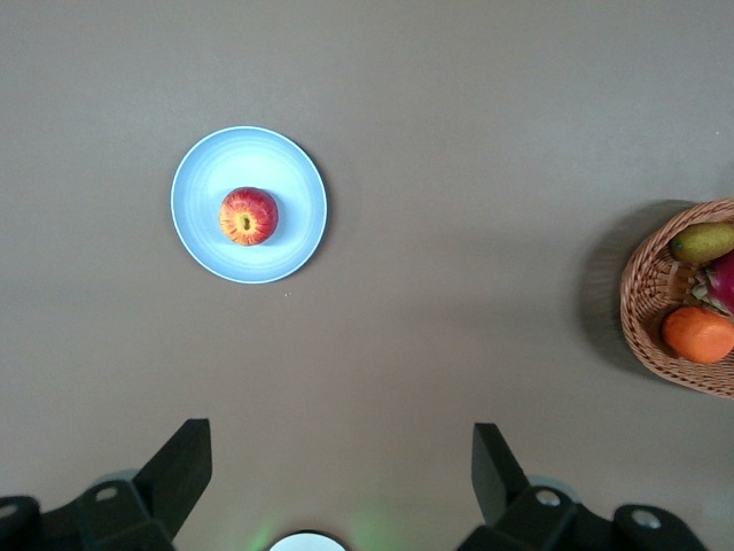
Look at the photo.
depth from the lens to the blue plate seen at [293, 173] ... 22.5 inches.
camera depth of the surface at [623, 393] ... 25.6 inches.
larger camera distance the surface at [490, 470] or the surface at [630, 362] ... The surface at [630, 362].
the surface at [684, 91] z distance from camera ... 22.0 inches.
